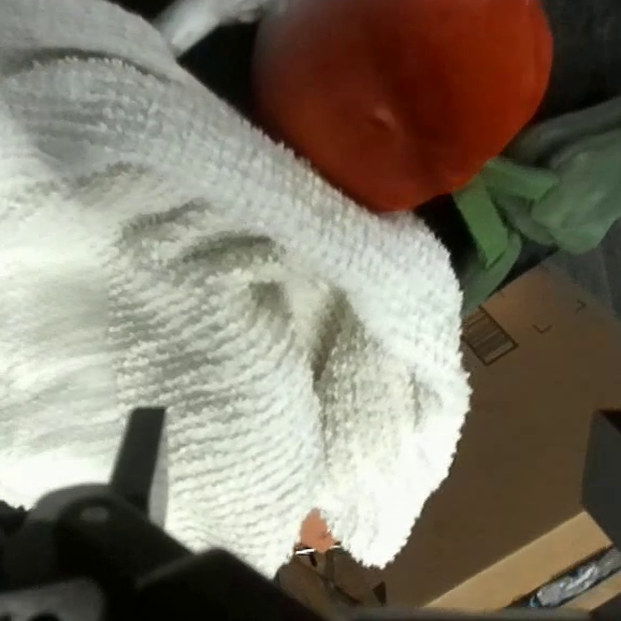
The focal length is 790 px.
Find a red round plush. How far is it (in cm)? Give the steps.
Pixel: (400, 77)
Edges: (253, 74), (550, 74)
Apparent size = 550 - 253 = 297 px
Physical size ≈ 7.6 cm
Distance = focal length * physical size / apparent size = 790 * 7.6 / 297 = 20.2 cm
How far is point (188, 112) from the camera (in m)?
0.19
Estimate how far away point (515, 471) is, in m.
0.71
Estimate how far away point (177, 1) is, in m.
0.19
